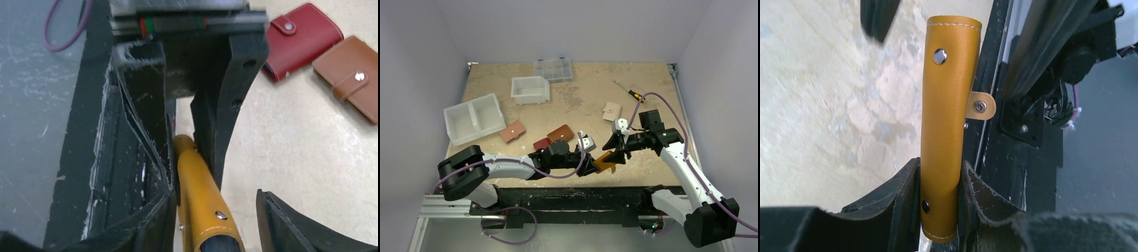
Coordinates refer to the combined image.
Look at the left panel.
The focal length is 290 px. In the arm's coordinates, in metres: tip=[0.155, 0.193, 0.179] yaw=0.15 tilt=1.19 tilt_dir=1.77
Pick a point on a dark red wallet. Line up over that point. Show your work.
Dark red wallet: pixel (302, 36)
Spot straight below the gripper: (216, 205)
Offset right in the picture ~ 0.091 m
Offset up in the picture ~ 0.238 m
Picture right, in the arm's axes = (cos(yaw), sin(yaw)) = (cos(0.15), sin(0.15)) = (0.989, 0.149)
Picture up, in the arm's axes = (-sin(yaw), cos(yaw)) = (-0.149, 0.989)
Move = offset right * picture right + offset up * picture up = 0.091 * (0.989, 0.149) + 0.238 * (-0.149, 0.989) = (0.055, 0.249) m
New position = tip + move = (0.155, 0.193) + (0.055, 0.249) = (0.210, 0.442) m
Length of the move = sqrt(0.055**2 + 0.249**2) = 0.255 m
Lined up before the move (within 0.02 m)? 0.255 >= 0.02, so no
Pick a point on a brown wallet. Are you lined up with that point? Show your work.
Brown wallet: pixel (368, 79)
Spot straight below the gripper: (216, 205)
Offset right in the picture ~ 0.155 m
Offset up in the picture ~ 0.164 m
Picture right, in the arm's axes = (cos(yaw), sin(yaw)) = (cos(0.15), sin(0.15)) = (0.989, 0.149)
Picture up, in the arm's axes = (-sin(yaw), cos(yaw)) = (-0.149, 0.989)
Move = offset right * picture right + offset up * picture up = 0.155 * (0.989, 0.149) + 0.164 * (-0.149, 0.989) = (0.129, 0.185) m
New position = tip + move = (0.155, 0.193) + (0.129, 0.185) = (0.284, 0.378) m
Length of the move = sqrt(0.129**2 + 0.185**2) = 0.226 m
Lined up (within 0.02 m)? 0.226 >= 0.02, so no
